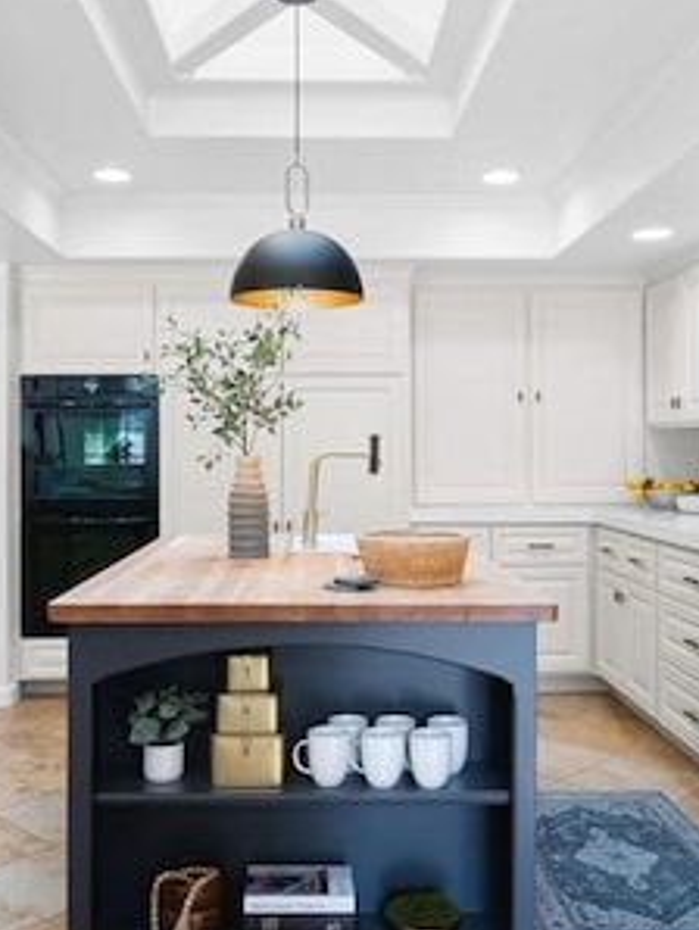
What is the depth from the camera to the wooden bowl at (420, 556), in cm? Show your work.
Edges: (357, 558), (469, 558)
Actual size across the view ≈ 27.1 cm
Apparent size = 469 − 357 = 112 px
Focal length ≈ 910 px
Distance from the camera = focal length × actual size / apparent size = 910 × 27.1 / 112 = 220.2 cm
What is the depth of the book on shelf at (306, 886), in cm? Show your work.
Edges: (242, 891), (356, 891)
Actual size across the view ≈ 25.9 cm
Apparent size = 356 − 242 = 114 px
Distance from the camera = focal length × actual size / apparent size = 910 × 25.9 / 114 = 206.7 cm
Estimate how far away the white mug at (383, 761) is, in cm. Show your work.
Edges: (383, 724), (383, 790)
Actual size across the view ≈ 14.8 cm
Apparent size = 790 − 724 = 66 px
Distance from the camera = focal length × actual size / apparent size = 910 × 14.8 / 66 = 204.1 cm
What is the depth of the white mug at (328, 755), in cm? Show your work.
Edges: (290, 756), (356, 755)
Actual size across the view ≈ 14.7 cm
Apparent size = √((356 − 290)² + (756 − 755)²) = 66 px
Distance from the camera = focal length × actual size / apparent size = 910 × 14.7 / 66 = 202.7 cm
